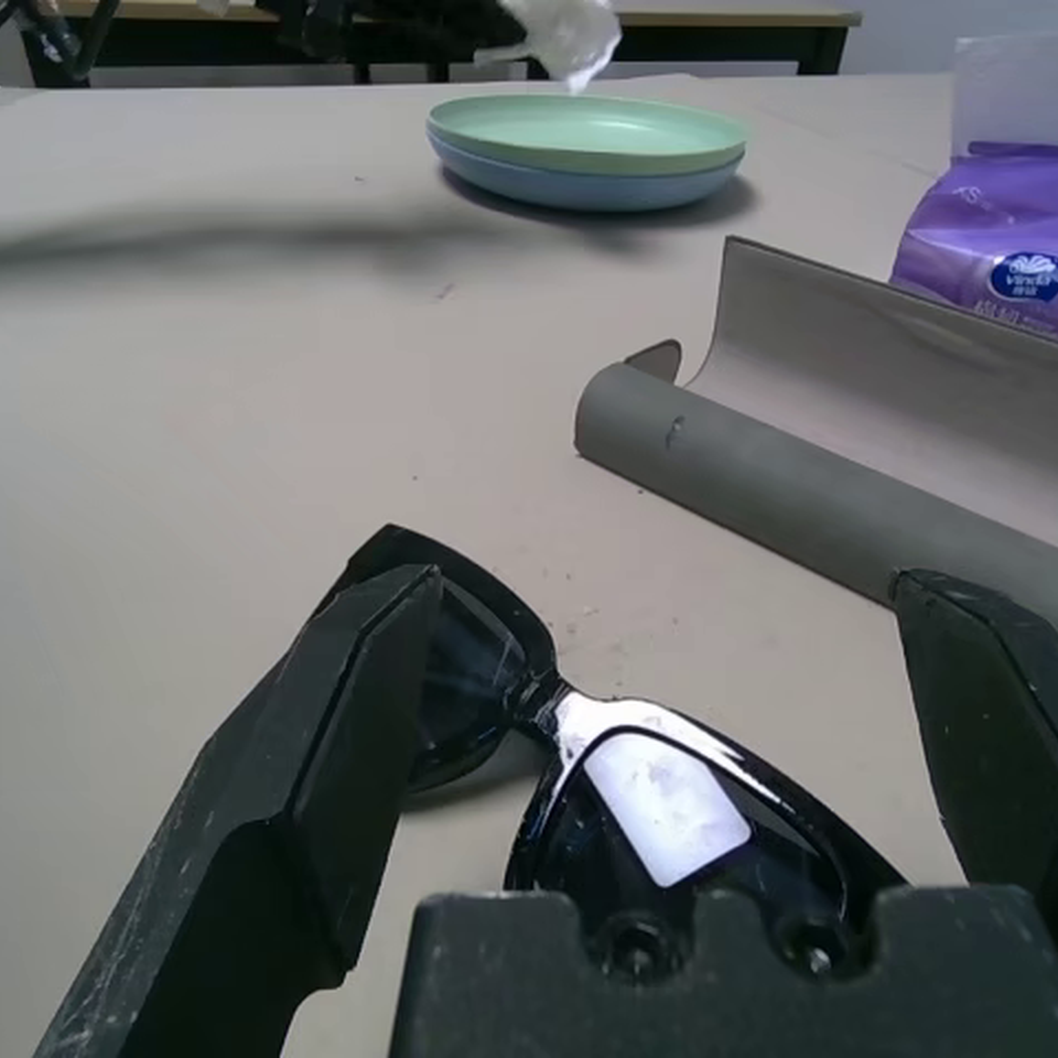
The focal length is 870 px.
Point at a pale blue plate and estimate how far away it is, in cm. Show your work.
Pixel: (587, 192)
Endpoints: (448, 167), (718, 188)
Size in the image = √((718 - 448)² + (188 - 167)²) = 271 px
True size ≈ 14.9 cm
Distance = focal length × true size / size in the image = 870 × 14.9 / 271 = 47.8 cm
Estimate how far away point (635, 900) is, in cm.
13.6
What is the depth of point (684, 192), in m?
0.468
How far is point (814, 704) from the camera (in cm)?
20.2
